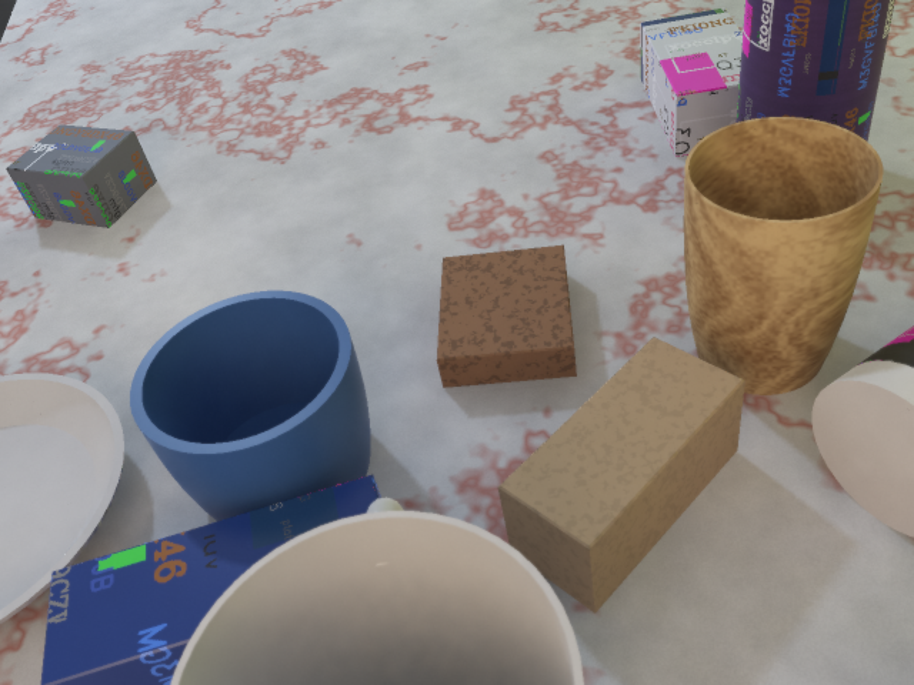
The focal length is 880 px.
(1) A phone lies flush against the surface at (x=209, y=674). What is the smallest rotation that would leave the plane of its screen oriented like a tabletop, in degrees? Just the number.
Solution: 90
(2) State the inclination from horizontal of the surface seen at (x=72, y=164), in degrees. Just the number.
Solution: 0
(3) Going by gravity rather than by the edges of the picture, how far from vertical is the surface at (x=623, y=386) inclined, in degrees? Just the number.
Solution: 90
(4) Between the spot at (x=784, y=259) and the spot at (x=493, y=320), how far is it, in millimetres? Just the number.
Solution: 145
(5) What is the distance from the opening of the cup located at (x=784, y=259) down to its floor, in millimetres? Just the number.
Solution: 98
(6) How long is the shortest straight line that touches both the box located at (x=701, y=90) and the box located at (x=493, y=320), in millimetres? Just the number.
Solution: 123
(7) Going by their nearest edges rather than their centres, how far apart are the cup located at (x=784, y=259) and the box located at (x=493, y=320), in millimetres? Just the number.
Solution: 54
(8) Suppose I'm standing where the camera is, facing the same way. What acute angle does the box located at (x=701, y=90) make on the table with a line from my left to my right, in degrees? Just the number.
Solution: 87
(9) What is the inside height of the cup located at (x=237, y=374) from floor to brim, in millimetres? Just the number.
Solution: 63
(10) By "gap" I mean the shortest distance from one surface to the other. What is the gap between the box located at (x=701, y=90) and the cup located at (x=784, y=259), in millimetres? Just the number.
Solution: 135
